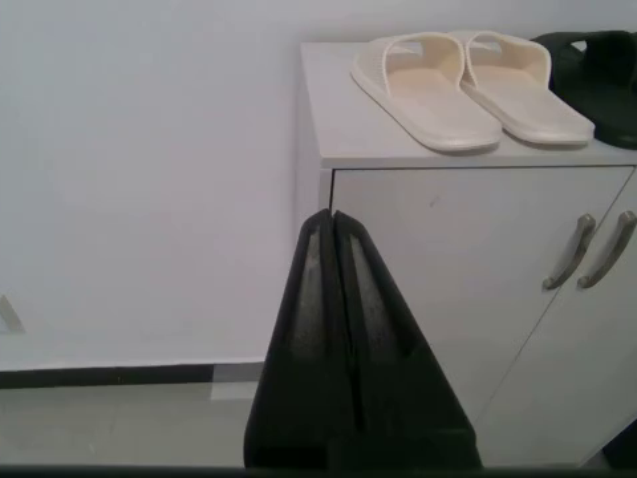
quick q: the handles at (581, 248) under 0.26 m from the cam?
Nope.

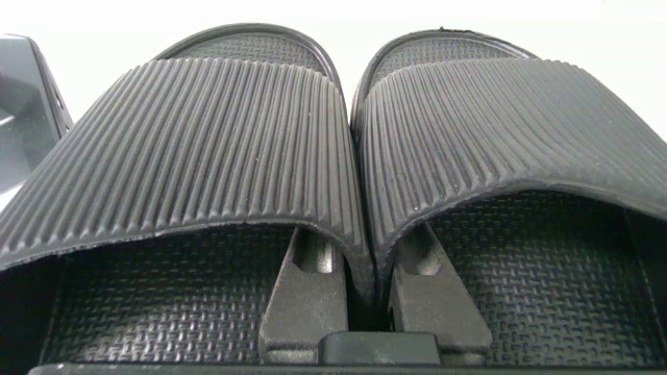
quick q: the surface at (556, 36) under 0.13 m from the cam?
Nope.

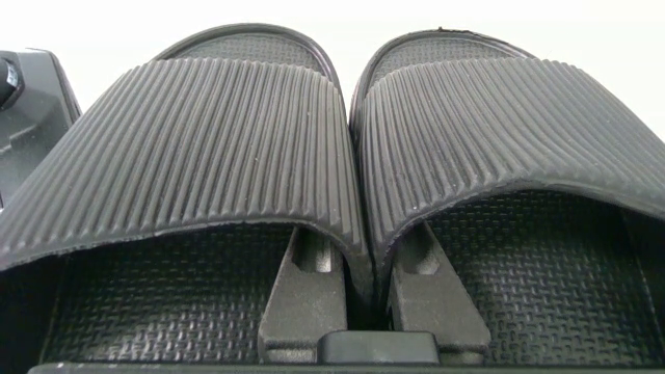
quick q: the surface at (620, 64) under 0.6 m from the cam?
Yep.

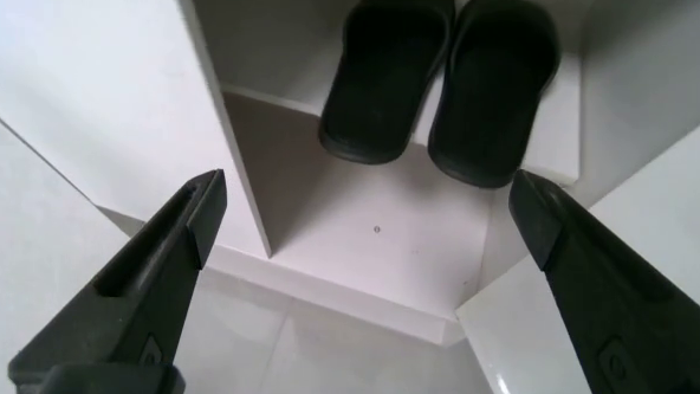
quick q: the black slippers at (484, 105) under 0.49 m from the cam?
Yep.

